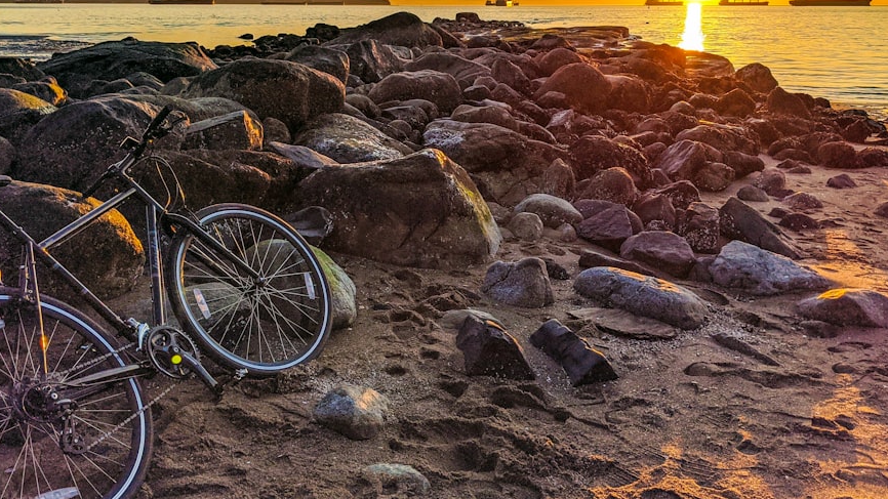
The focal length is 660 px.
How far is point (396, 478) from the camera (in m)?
3.369
